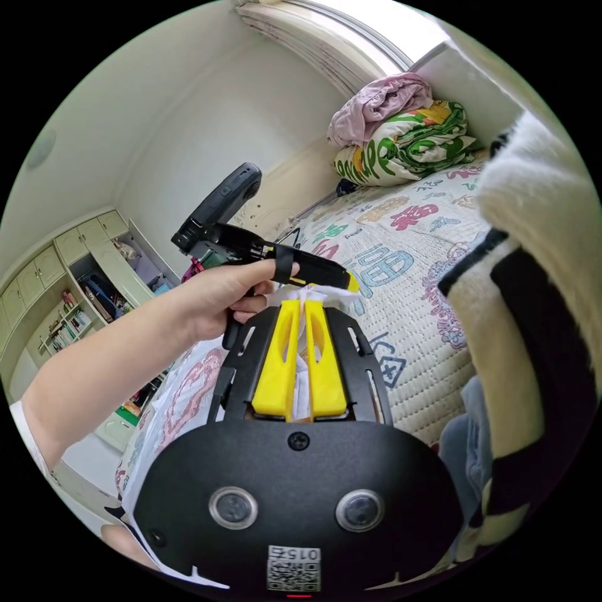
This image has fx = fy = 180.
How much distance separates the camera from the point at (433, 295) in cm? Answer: 20.6 cm.
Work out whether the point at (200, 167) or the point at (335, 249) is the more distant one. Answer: The point at (200, 167).
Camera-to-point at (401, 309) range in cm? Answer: 22.8 cm.
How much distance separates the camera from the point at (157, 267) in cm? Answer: 281.2 cm.
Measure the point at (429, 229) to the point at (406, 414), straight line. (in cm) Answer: 37.1 cm.
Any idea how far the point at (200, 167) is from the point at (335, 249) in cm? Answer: 271.3 cm.
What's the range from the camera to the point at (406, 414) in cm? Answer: 13.4 cm.
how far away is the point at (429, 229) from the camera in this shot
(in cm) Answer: 31.0 cm.
